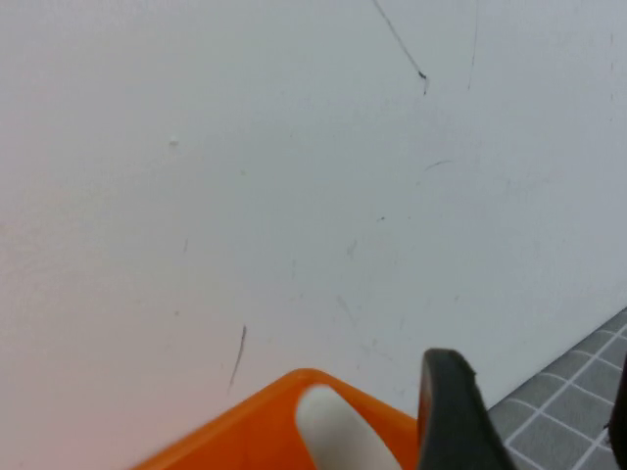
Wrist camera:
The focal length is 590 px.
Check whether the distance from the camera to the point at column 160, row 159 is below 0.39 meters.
Yes
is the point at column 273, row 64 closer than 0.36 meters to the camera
Yes
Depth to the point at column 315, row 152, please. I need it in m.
0.258 meters
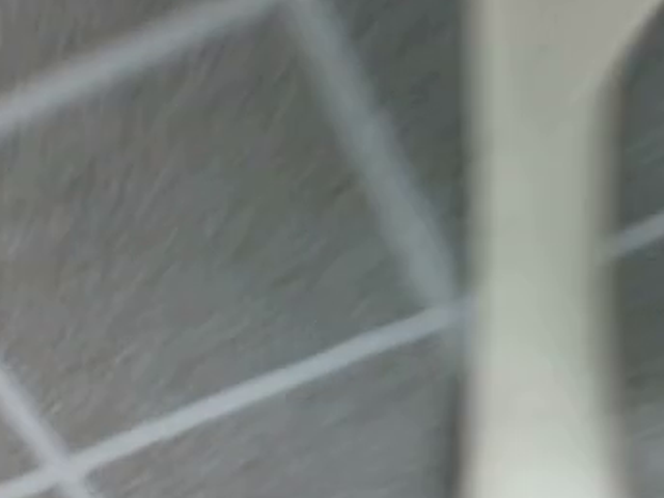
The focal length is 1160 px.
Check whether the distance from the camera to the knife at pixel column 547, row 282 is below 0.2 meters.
Yes
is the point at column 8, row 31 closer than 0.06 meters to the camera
No
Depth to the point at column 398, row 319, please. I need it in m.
0.136 meters
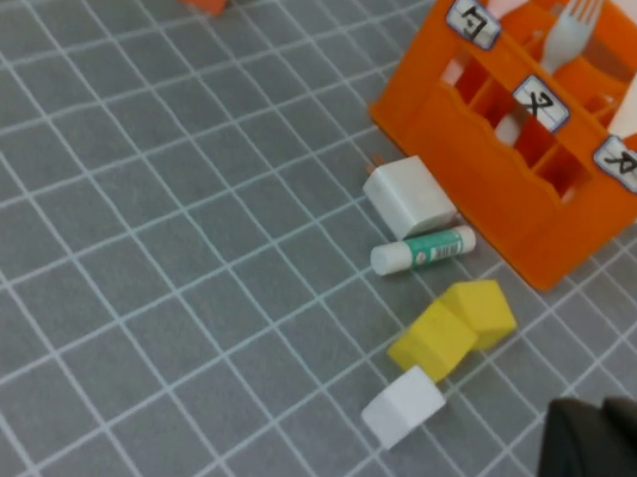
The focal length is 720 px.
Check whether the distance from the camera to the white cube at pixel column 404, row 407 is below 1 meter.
Yes
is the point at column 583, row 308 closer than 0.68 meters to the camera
Yes
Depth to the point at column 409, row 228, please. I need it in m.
0.499 meters
